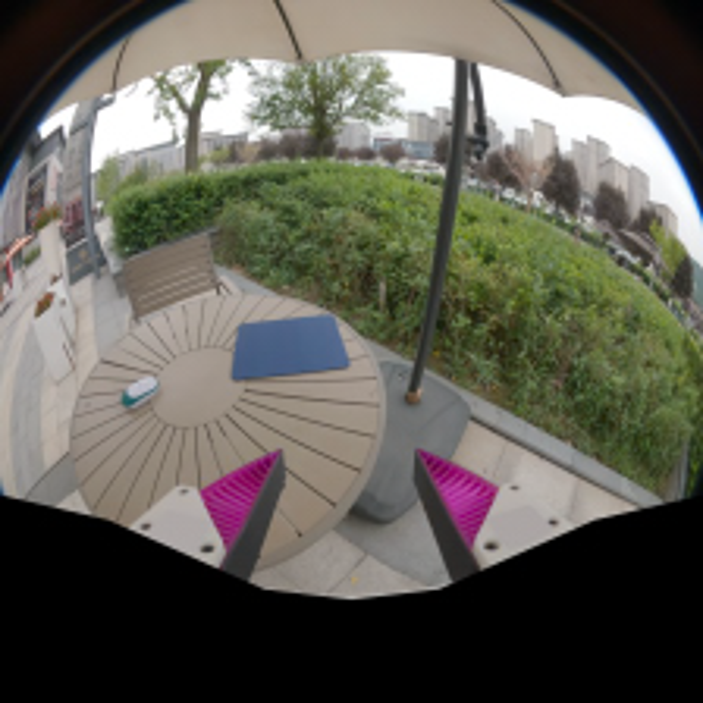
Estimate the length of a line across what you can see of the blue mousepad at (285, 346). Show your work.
Real size ≈ 24.7 cm
Edge pixels: (234, 352), (340, 341)
Size in the image = √((340 − 234)² + (352 − 341)²) = 107 px
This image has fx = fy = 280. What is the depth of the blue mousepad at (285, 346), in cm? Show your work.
Depth = focal length × real size ÷ size in the image = 280 × 24.7 ÷ 107 = 64.6 cm
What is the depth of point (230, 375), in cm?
53.8
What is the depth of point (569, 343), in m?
1.13
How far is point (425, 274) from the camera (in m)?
1.57
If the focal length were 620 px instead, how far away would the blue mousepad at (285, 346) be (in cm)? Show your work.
Depth = focal length × real size ÷ size in the image = 620 × 24.7 ÷ 107 = 143.1 cm
